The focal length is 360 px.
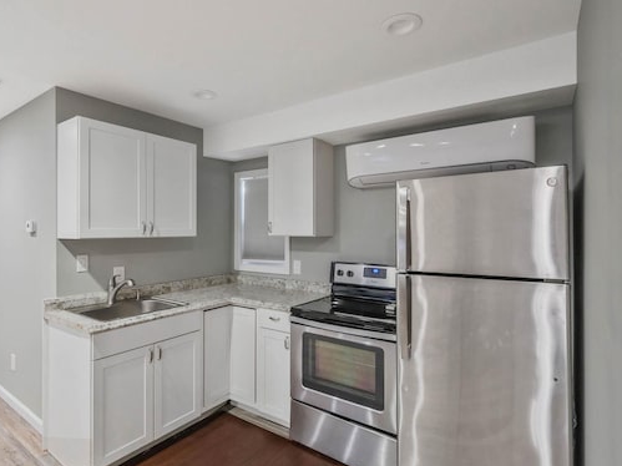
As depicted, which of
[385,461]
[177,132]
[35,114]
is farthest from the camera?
[177,132]

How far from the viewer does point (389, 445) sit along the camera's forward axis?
205 centimetres

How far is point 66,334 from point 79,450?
26.0 inches

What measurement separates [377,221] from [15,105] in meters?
2.88

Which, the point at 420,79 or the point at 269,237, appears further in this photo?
the point at 269,237

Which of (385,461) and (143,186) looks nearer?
(385,461)

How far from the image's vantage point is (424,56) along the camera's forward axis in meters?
2.07

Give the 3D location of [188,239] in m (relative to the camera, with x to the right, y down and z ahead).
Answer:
(-1.13, 0.06, 3.26)

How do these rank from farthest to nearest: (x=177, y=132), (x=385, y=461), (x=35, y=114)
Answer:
(x=177, y=132)
(x=35, y=114)
(x=385, y=461)

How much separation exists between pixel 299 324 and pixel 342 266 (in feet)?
2.19

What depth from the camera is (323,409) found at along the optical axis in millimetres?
2298

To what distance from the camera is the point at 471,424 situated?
1751 millimetres

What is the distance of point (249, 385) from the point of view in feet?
8.84

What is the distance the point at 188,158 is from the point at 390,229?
1.71 m

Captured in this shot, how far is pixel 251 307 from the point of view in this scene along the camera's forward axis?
2.70 m

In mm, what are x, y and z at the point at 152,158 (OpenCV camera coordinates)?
(-1185, -552, 2620)

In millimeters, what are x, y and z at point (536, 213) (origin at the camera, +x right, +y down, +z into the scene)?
(951, -81, 1622)

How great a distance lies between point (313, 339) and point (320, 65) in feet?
5.52

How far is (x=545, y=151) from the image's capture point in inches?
90.3

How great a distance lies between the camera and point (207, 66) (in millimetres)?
2118

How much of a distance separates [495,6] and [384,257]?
1.67 meters

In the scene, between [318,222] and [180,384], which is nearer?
[180,384]

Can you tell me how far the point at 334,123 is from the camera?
8.54 feet
